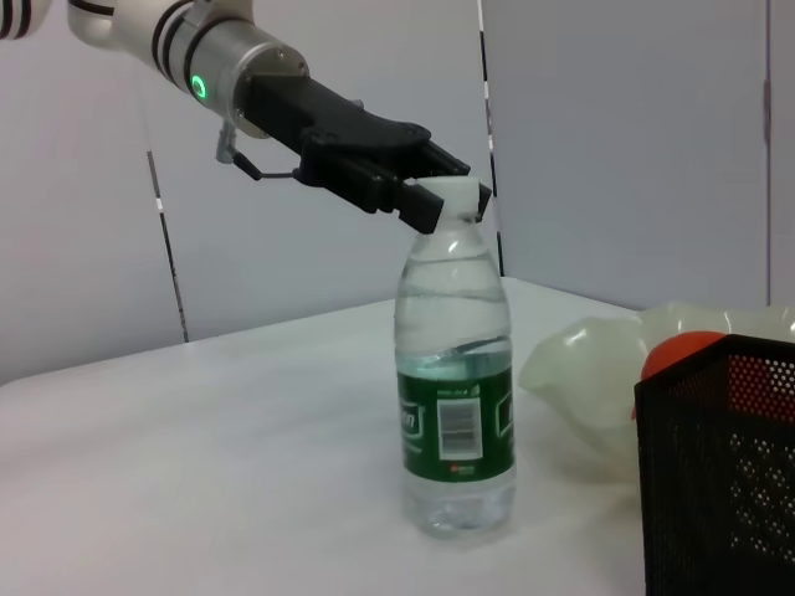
Query: What's the real length of the bottle, longest dimension (mm)? Digits only.
Result: 185
Query: Estimate the bottle's real width, not how big it looks in the image. (in mm) Digits only.
Result: 58
Query: How far does the camera sit from the bottle (mm)? Digits only.
Result: 373
